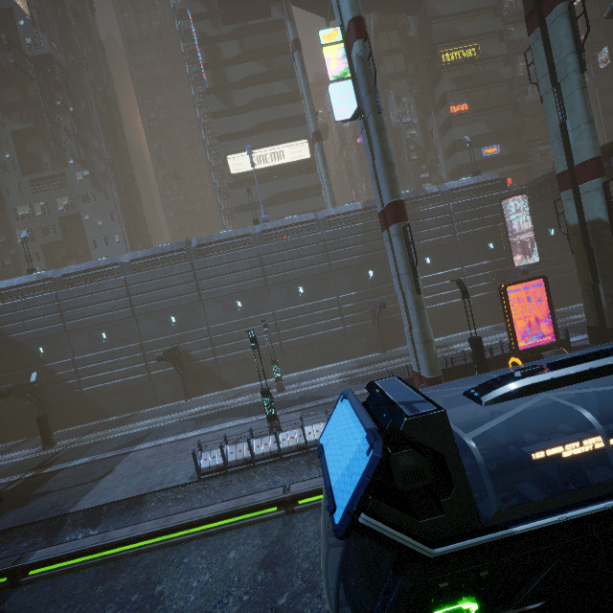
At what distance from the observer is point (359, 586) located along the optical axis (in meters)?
4.80

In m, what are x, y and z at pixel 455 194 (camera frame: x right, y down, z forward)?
(13.95, -10.45, 28.70)

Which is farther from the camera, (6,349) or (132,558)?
(6,349)

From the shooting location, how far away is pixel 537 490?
15.1ft

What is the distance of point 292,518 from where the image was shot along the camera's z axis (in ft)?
36.4

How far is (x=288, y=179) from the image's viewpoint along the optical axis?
3897 cm

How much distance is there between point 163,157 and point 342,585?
76301 mm

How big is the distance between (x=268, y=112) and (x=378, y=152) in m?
30.0

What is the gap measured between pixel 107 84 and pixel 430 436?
6417cm

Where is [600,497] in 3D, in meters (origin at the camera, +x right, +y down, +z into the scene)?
(3.74, 2.43, 3.90)

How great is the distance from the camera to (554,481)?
14.8 ft

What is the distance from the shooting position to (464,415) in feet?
21.4

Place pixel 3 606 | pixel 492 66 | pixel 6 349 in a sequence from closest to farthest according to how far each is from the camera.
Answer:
pixel 3 606 < pixel 6 349 < pixel 492 66

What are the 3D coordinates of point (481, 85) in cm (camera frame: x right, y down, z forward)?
(2176, -2748, 3816)

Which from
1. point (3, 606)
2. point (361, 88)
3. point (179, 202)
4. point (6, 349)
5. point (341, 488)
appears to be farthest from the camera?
point (179, 202)

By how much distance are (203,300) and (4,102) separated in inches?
1633

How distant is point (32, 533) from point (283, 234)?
24.0m

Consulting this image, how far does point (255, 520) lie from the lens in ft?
36.8

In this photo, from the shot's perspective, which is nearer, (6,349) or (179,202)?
(6,349)

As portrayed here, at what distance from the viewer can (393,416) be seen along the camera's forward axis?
4.46 meters

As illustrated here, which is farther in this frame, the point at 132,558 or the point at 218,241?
the point at 218,241

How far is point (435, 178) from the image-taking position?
41.0 metres

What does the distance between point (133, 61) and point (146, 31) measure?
22.4ft
